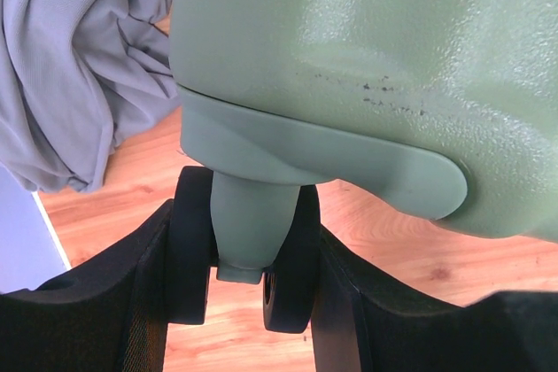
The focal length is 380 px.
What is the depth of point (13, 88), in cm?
26.9
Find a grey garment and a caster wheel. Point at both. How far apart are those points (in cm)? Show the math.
Grey garment: pixel (48, 73), depth ~ 27.1 cm
Caster wheel: pixel (190, 241), depth ~ 10.9 cm
Difference in the image plane ~ 15.8 cm
Depth difference = 27.1 - 10.9 = 16.2 cm
Total distance = sqrt(difference in the image plane**2 + depth difference**2) = sqrt(15.8**2 + 16.2**2) = 22.6 cm
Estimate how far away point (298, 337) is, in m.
0.369
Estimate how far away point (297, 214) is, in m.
0.112
